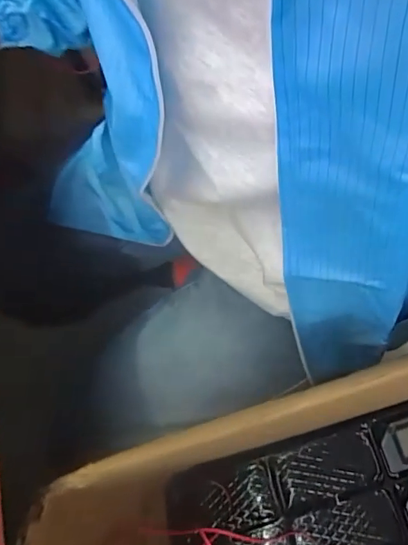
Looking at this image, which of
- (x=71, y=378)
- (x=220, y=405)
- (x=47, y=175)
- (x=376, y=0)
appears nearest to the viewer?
(x=376, y=0)

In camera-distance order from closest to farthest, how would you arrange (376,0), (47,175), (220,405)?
(376,0)
(220,405)
(47,175)

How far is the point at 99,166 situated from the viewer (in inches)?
22.53

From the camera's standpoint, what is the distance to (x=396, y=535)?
476 mm

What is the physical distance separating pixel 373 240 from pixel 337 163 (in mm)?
61

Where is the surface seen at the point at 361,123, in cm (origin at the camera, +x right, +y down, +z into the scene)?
(7.2, -6.6, 20.2)

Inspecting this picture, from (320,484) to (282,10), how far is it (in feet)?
1.667

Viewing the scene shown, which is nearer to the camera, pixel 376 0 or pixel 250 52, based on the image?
pixel 376 0

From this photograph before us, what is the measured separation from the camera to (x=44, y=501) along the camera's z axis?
0.346 m

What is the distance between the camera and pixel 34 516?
1.132 feet

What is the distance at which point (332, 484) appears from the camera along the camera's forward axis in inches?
20.46

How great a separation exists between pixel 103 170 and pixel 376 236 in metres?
0.385

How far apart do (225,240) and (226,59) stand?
19.5cm

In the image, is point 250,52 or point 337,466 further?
point 337,466

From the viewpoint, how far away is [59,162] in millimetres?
840

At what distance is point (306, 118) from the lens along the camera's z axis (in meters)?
0.220

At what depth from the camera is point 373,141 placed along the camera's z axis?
206mm

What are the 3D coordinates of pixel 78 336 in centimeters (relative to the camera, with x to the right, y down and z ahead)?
(-15.7, 8.8, 64.8)

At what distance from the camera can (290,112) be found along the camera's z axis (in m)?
0.221

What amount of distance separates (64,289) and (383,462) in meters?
0.464

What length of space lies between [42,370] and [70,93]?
0.479 m

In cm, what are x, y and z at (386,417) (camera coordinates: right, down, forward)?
(22.4, 17.7, 51.7)

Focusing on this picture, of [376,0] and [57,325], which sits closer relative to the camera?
[376,0]
